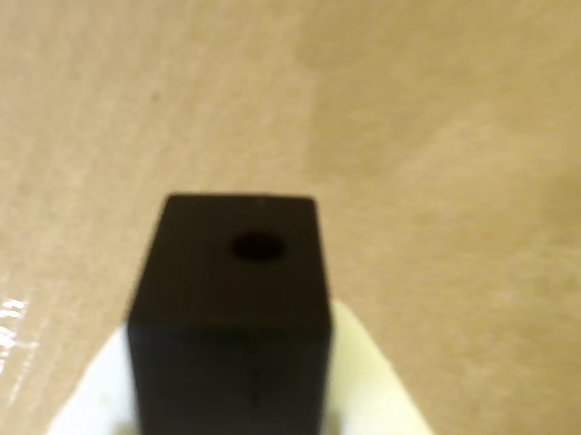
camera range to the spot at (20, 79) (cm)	17.4
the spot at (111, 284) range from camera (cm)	18.9
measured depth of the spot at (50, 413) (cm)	20.0
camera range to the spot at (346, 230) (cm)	18.6
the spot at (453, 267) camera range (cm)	19.4
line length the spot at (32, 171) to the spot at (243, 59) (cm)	4.5
